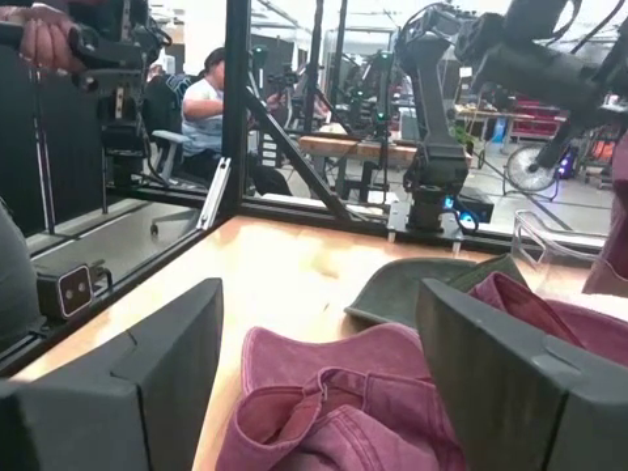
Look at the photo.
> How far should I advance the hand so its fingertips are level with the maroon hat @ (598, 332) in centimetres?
~24.7 cm
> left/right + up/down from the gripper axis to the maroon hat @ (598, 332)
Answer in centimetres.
Right by 29.7 cm, then down by 17.0 cm
